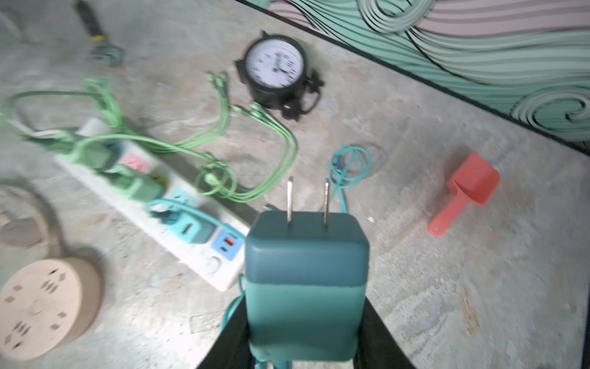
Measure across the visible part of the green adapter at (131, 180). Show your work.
Actual size ≈ 2.8 cm
Edge pixels: (125, 195), (135, 171)
Size in the image = √((135 − 125)² + (195 − 171)²) = 26 px
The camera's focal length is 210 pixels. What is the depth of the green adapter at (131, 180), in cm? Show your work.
Depth = focal length × actual size ÷ size in the image = 210 × 2.8 ÷ 26 = 22.6 cm
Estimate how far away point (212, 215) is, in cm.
27.5
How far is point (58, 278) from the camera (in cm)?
25.2
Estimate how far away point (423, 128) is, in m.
0.347
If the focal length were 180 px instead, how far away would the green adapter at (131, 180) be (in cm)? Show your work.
Depth = focal length × actual size ÷ size in the image = 180 × 2.8 ÷ 26 = 19.4 cm
